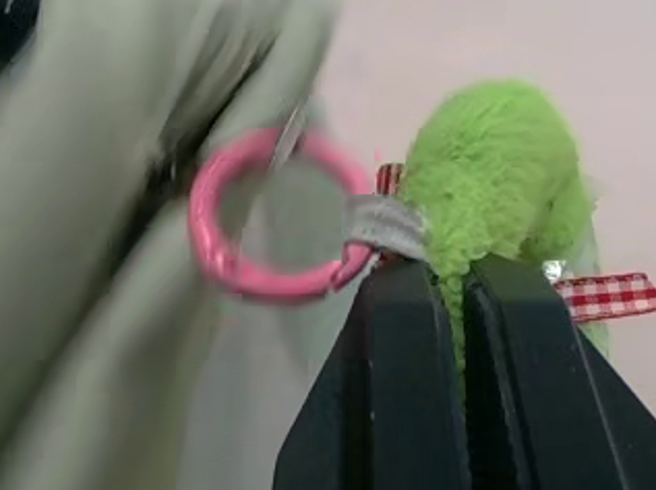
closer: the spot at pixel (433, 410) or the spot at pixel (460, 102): spot at pixel (433, 410)
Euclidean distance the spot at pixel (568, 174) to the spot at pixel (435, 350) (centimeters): 4.8
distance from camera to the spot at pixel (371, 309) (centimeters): 7.8
